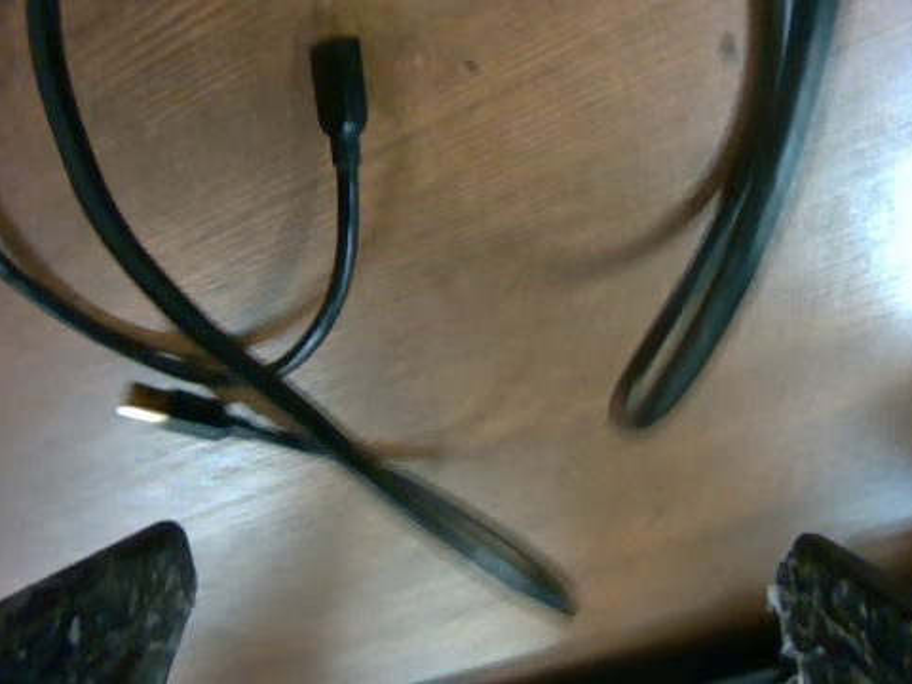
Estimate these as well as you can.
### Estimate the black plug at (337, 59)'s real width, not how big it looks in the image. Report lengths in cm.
Around 1.2 centimetres, I'd say.

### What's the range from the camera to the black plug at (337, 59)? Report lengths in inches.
Estimated at 5.8 inches.

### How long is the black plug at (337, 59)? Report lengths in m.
close to 0.030 metres

